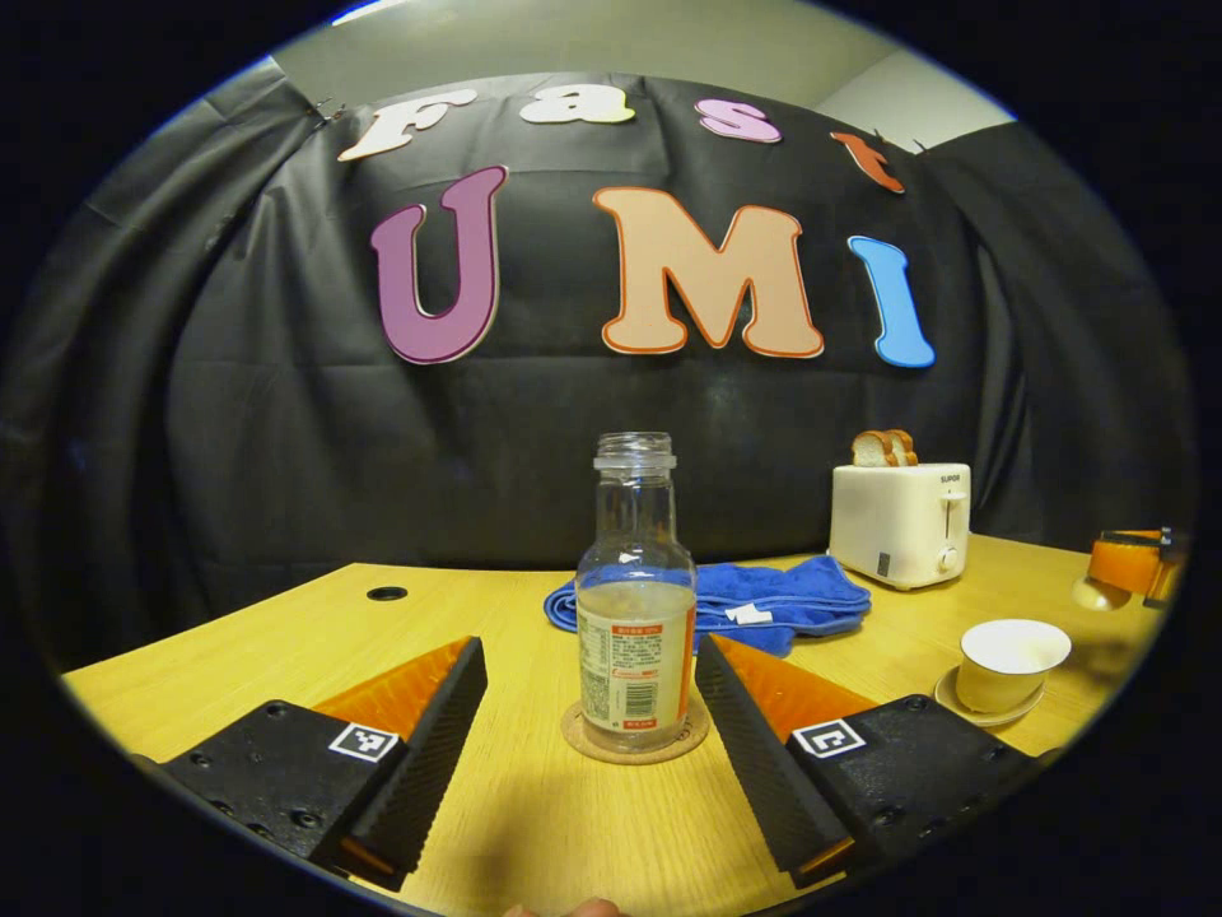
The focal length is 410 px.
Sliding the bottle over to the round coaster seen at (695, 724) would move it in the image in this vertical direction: down.
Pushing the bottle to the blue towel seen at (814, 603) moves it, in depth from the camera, farther
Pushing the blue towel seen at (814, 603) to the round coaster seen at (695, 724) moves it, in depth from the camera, closer
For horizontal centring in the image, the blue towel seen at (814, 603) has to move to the left.
